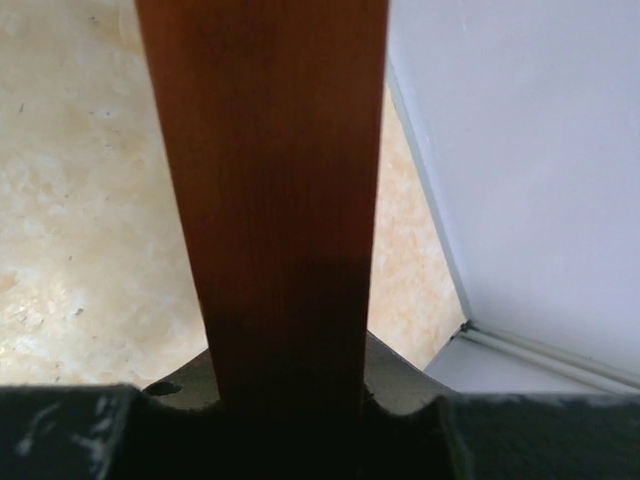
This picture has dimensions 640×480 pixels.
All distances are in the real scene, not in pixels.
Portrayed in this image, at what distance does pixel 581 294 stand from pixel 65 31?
23.07 inches

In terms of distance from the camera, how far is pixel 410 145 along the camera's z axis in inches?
21.48

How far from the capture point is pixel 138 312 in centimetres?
37.0

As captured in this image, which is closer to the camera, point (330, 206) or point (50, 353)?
point (330, 206)

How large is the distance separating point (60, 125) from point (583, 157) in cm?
46.1

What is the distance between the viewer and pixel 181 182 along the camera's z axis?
0.174ft

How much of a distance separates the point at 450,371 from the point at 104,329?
52.9 cm

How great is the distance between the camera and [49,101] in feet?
1.001

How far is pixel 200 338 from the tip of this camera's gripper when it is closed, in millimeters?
291

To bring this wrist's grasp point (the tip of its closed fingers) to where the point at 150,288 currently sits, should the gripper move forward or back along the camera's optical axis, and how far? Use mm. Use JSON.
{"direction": "forward", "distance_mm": 224}

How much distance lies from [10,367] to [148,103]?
0.228m

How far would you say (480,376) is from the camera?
66.1 cm

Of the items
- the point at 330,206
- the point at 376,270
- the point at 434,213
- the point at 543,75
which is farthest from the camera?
the point at 434,213

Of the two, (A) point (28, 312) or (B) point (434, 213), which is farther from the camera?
(B) point (434, 213)

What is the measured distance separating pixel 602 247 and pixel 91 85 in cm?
51.4

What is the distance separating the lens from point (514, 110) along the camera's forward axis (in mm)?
444

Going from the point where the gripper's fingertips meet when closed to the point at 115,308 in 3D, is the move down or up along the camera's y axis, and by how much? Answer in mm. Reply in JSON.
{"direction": "down", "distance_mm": 36}

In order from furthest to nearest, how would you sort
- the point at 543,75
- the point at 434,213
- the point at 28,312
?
the point at 434,213
the point at 543,75
the point at 28,312

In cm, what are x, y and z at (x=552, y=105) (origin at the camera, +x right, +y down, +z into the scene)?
(22.2, -12.8, 41.3)

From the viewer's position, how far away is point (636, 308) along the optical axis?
482 millimetres

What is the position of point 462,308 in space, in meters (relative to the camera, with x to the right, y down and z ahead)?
(0.223, 0.107, 0.679)

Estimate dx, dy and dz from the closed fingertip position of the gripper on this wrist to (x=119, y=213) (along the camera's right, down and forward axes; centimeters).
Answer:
(-15.7, -4.3, 19.9)

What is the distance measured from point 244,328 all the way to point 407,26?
48.6 centimetres

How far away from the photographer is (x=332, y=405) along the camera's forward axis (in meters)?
0.071

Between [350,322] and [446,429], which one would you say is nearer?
[446,429]

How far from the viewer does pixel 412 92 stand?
20.41 inches

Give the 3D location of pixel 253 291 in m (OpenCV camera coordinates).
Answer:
(-0.009, 0.007, 0.061)
